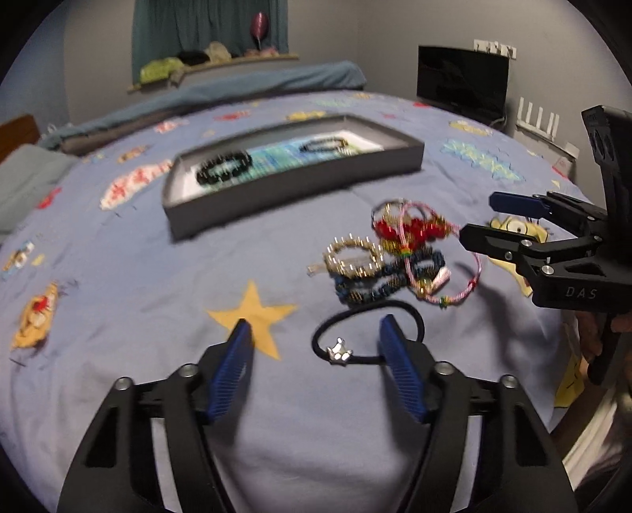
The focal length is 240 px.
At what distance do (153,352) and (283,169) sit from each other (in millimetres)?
175

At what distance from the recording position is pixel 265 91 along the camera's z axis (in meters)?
0.961

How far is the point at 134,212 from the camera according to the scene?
0.243 metres

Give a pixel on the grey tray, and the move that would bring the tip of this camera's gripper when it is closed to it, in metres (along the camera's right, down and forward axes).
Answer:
[300,186], offset (-0.014, -0.105, 0.090)

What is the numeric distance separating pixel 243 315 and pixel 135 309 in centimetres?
8.7

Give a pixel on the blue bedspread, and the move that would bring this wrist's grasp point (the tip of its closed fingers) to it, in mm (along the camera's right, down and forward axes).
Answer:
[119,316], offset (-143, 6, 0)

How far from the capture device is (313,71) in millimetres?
1001

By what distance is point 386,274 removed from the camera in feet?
0.502

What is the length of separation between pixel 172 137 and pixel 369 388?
2.499 feet

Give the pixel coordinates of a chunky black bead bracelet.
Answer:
(223, 171)

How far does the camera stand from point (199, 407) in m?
0.058

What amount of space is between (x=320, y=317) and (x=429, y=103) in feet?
6.212

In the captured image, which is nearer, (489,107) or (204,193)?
(204,193)

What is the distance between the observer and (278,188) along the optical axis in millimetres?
212

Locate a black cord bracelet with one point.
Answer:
(367, 336)

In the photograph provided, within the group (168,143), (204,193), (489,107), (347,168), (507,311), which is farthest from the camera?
(489,107)

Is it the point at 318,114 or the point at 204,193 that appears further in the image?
the point at 318,114

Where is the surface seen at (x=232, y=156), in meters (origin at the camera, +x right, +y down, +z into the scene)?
(-0.124, -0.154, 0.323)

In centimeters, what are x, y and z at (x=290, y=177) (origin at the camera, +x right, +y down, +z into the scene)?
(-2.3, -7.5, 21.0)

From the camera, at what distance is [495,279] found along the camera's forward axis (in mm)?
144

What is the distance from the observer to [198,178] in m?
0.278
